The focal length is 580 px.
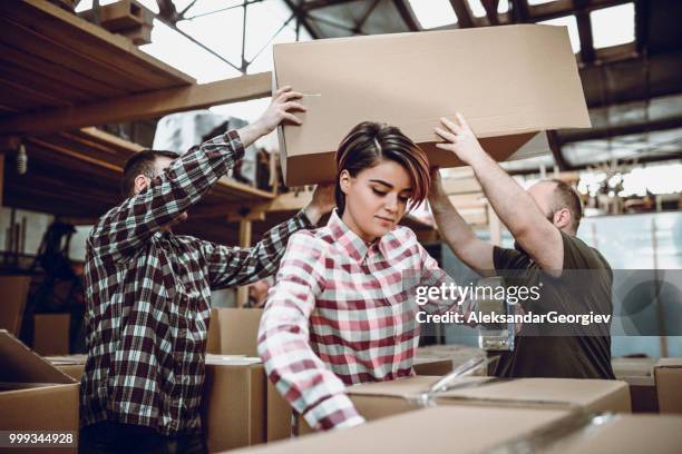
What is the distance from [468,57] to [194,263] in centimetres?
118

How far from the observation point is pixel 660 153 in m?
11.5

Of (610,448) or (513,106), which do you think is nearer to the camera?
(610,448)

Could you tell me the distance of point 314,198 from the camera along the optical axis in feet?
7.36

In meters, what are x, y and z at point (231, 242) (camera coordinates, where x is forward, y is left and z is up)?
(9.66, 1.82, -0.25)

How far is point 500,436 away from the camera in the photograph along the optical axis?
753mm

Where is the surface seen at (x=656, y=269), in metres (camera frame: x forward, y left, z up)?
(8.28, -4.50, -0.61)

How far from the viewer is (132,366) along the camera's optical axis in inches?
71.1

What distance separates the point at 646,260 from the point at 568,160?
4439 millimetres

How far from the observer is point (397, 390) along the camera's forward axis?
1.13m

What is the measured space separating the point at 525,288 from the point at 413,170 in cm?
84

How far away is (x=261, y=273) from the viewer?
2.34 metres

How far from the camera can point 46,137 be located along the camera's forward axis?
4293mm

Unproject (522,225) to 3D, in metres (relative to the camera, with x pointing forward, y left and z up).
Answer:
(1.74, -0.54, 0.01)

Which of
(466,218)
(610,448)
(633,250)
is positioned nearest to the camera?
(610,448)

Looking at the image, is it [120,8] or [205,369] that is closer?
[205,369]

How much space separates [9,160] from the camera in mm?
4250

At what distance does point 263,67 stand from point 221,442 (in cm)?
785

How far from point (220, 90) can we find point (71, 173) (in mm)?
3141

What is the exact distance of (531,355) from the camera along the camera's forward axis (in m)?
1.92

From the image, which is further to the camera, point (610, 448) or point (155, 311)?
point (155, 311)

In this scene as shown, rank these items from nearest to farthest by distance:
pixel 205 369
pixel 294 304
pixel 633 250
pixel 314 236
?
pixel 294 304
pixel 314 236
pixel 205 369
pixel 633 250

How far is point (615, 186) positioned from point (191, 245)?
702 cm
